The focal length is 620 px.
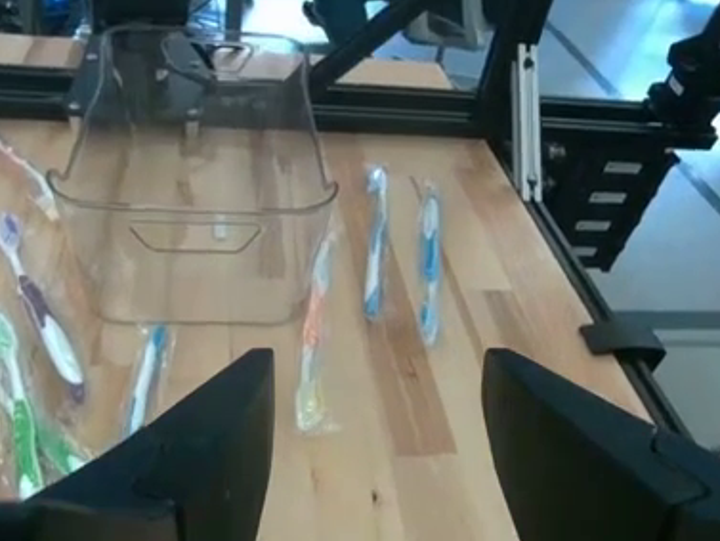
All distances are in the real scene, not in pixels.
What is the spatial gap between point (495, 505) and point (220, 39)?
440mm

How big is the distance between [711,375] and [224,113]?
155.4 centimetres

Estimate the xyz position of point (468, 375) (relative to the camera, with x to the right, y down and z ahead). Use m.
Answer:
(0.073, 0.071, 0.423)

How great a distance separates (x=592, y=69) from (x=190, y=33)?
2908 mm

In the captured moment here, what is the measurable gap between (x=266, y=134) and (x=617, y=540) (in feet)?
1.90

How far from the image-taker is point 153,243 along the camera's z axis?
359 millimetres

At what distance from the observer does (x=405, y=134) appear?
2.151 ft

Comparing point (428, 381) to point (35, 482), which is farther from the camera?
point (428, 381)

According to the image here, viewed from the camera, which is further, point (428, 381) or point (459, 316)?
point (459, 316)

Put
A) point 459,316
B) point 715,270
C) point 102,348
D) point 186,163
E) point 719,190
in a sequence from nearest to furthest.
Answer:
point 102,348
point 459,316
point 186,163
point 715,270
point 719,190

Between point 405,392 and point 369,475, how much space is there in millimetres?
65

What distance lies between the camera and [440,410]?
0.40 metres

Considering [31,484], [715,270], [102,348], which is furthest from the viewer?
[715,270]

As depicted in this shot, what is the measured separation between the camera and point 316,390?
0.39 meters

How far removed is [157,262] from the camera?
0.37m

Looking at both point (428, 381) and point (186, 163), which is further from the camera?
point (186, 163)

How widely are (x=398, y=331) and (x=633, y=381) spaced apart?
0.17m

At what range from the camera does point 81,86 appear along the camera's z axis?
0.58 m

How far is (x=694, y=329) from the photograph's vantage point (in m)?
1.79

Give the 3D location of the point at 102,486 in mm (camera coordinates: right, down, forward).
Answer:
(-25, 21, 58)

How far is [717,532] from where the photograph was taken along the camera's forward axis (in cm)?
5.4

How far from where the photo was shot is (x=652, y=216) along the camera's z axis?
7.251 ft

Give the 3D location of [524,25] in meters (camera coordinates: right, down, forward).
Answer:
(0.155, -0.232, 0.589)
